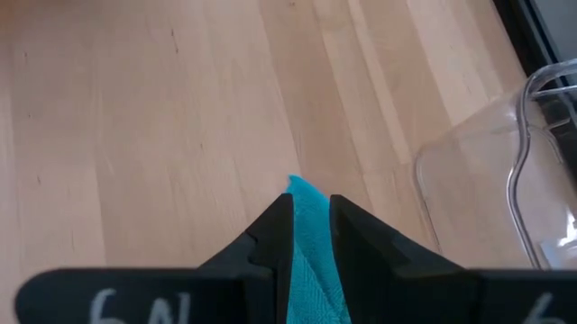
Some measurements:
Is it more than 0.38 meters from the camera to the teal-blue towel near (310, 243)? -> No.
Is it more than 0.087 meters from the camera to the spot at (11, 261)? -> Yes.
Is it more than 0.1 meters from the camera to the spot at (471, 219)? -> Yes.
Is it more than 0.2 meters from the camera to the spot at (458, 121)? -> Yes.
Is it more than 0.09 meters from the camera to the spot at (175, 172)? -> Yes.
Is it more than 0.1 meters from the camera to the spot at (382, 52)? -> Yes.
